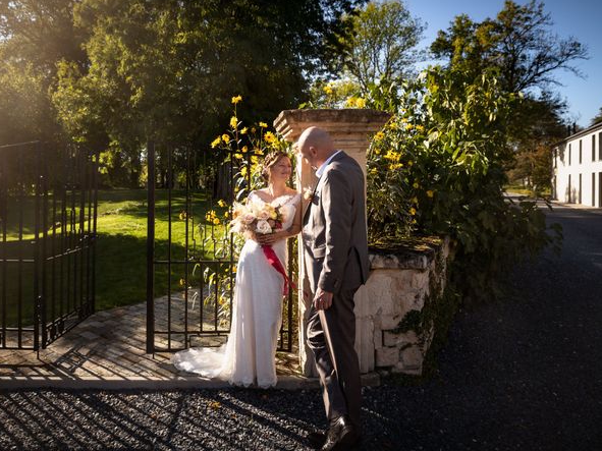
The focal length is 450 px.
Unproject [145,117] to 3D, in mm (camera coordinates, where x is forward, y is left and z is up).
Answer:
(18420, 6411, 4443)

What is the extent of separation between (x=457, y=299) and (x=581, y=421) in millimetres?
2505

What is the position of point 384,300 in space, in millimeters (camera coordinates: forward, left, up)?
(4402, -820, -740)

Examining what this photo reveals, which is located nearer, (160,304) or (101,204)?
(160,304)

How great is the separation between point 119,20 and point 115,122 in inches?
187

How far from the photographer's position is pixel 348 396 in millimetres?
3208

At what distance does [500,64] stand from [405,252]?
3158 centimetres

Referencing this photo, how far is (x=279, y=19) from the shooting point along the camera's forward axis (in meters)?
17.6

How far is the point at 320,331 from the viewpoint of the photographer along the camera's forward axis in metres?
3.37

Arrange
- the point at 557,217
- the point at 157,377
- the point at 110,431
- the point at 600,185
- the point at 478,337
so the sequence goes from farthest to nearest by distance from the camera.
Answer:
the point at 600,185, the point at 557,217, the point at 478,337, the point at 157,377, the point at 110,431

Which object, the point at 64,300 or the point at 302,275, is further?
the point at 64,300

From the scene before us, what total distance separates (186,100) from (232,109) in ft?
6.21

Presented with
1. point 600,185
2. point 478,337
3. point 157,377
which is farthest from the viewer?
point 600,185

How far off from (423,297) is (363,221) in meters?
1.59

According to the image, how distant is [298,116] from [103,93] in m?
19.8

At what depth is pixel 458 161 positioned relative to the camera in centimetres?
588

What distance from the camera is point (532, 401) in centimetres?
405

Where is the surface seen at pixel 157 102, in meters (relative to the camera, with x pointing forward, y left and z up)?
(18.54, 5.95, 5.11)

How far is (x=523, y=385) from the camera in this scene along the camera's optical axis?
4.39m

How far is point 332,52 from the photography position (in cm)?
2128

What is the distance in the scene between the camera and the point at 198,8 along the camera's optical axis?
17628 millimetres

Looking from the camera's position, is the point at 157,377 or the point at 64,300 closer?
the point at 157,377

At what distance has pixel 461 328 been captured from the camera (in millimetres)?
5794
